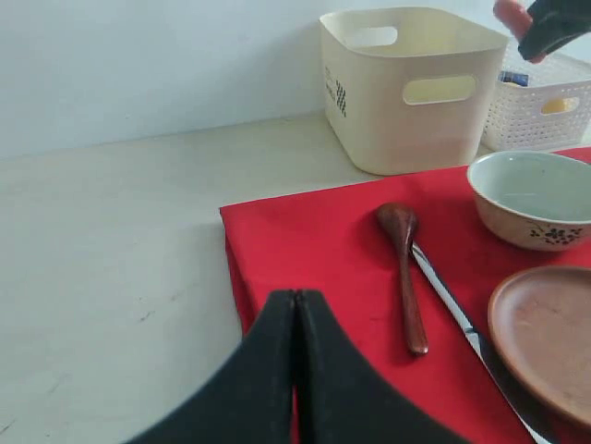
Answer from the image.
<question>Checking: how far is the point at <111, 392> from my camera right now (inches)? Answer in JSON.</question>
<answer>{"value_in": 12.4}</answer>
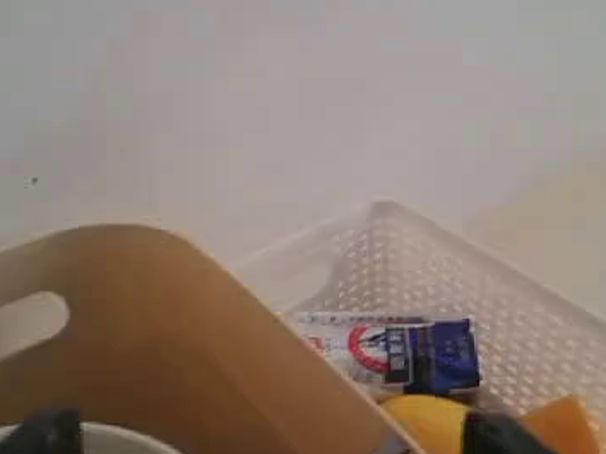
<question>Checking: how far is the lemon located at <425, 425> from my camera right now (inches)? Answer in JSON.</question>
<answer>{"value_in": 14.7}</answer>
